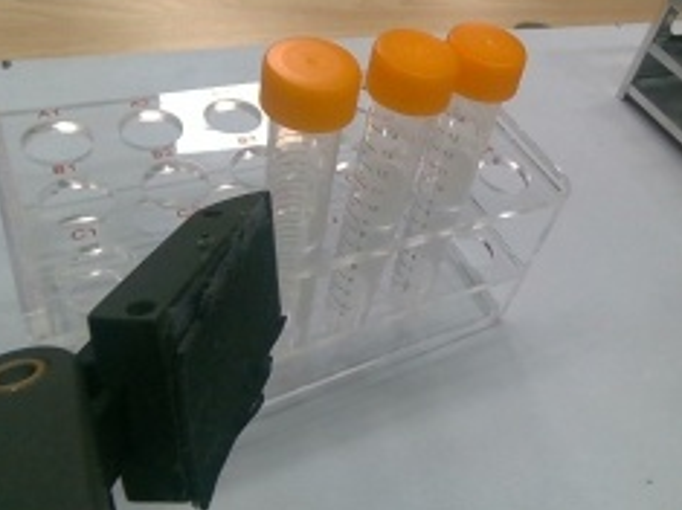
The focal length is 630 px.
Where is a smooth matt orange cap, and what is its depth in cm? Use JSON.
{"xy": [413, 68], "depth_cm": 14.2}
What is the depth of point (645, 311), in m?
0.28
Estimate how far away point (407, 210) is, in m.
0.18
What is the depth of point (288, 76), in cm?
12.7
